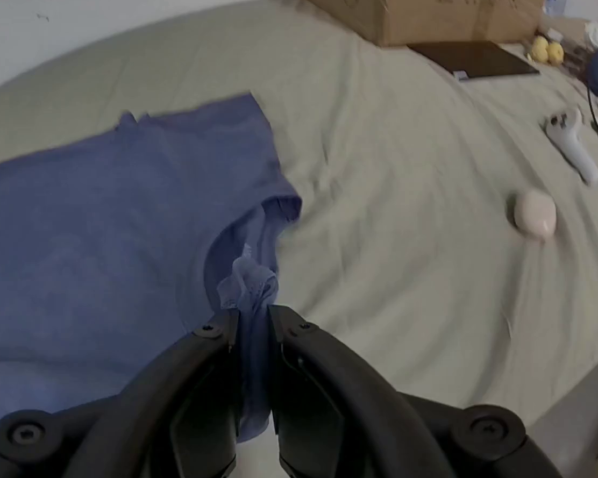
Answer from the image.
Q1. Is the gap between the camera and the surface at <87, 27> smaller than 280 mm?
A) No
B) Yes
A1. A) No

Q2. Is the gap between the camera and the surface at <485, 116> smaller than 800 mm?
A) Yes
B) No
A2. A) Yes

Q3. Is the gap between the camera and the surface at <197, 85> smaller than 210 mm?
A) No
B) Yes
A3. A) No

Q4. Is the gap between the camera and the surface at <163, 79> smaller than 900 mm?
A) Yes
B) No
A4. A) Yes

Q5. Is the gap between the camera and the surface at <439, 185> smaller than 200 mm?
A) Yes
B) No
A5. B) No

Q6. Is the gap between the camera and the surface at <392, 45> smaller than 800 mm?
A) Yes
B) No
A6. A) Yes

